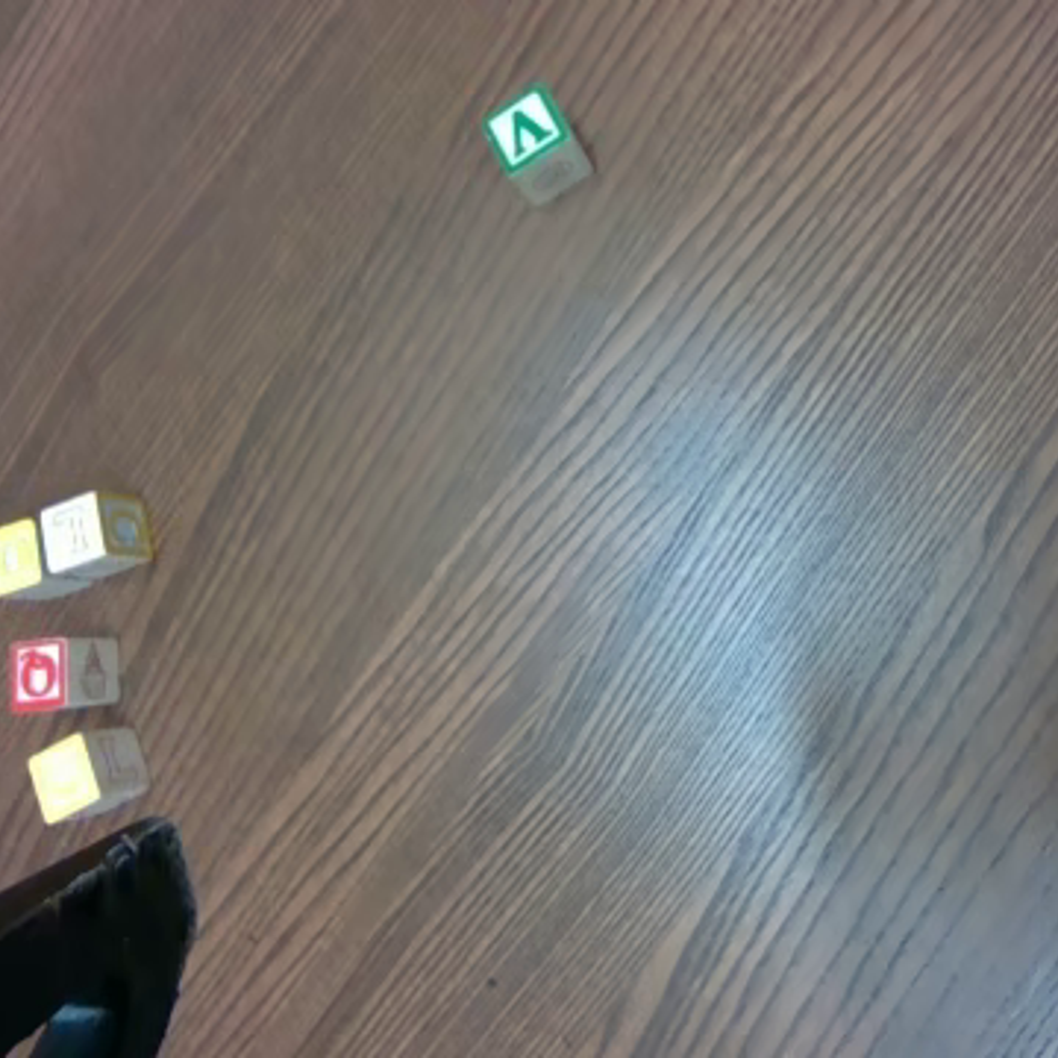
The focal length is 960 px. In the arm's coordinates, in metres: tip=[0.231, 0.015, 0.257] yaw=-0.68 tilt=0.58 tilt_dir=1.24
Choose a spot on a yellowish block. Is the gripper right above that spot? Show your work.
Yellowish block: at (86, 768)
Where the gripper would land: (808, 696)
Offset right in the picture ≈ -0.297 m
Offset up in the picture ≈ -0.035 m
Picture right, in the arm's axes = (cos(yaw), sin(yaw)) = (cos(-0.68), sin(-0.68)) = (0.778, -0.629)
Picture up, in the arm's axes = (-sin(yaw), cos(yaw)) = (0.629, 0.778)
Move = offset right × picture right + offset up × picture up = -0.297 × (0.778, -0.629) + (-0.035) × (0.629, 0.778) = (-0.253, 0.160) m
Target = tip + move = (0.231, 0.015) + (-0.253, 0.160) = (-0.022, 0.175) m
Length of the move = √((-0.253)² + 0.160²) = 0.299 m
Lined up (within 0.02 m)? 0.299 ≥ 0.02, so no
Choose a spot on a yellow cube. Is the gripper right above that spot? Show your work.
Yellow cube: at (10, 545)
Where the gripper would land: (808, 696)
Offset right in the picture ≈ -0.347 m
Offset up in the picture ≈ 0.060 m
Picture right, in the arm's axes = (cos(yaw), sin(yaw)) = (cos(-0.68), sin(-0.68)) = (0.778, -0.629)
Picture up, in the arm's axes = (-sin(yaw), cos(yaw)) = (0.629, 0.778)
Move = offset right × picture right + offset up × picture up = -0.347 × (0.778, -0.629) + 0.060 × (0.629, 0.778) = (-0.232, 0.265) m
Target = tip + move = (0.231, 0.015) + (-0.232, 0.265) = (-0.001, 0.280) m
Length of the move = √((-0.232)² + 0.265²) = 0.352 m
Lined up (within 0.02 m)? 0.352 ≥ 0.02, so no
